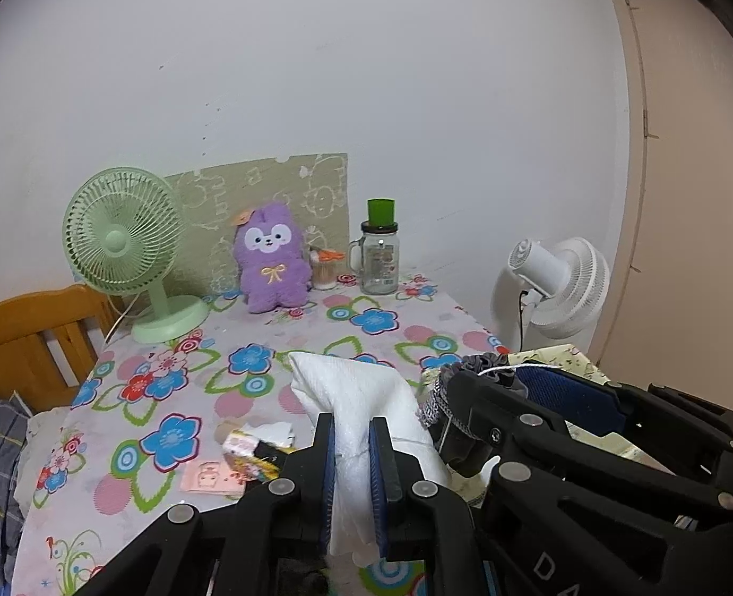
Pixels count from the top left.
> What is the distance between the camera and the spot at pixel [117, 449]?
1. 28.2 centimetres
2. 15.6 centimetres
1. 28.2 centimetres
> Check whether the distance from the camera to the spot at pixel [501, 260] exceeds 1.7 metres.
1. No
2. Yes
1. No
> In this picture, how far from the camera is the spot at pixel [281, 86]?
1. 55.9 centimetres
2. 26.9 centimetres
1. 55.9 centimetres
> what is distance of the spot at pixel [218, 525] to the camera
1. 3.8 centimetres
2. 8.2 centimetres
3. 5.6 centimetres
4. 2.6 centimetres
3. 5.6 centimetres
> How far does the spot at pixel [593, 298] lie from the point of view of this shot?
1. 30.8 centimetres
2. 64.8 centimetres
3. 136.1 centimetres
2. 64.8 centimetres
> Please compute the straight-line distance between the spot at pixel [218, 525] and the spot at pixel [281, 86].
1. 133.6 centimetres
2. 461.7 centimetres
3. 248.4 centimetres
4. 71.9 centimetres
4. 71.9 centimetres
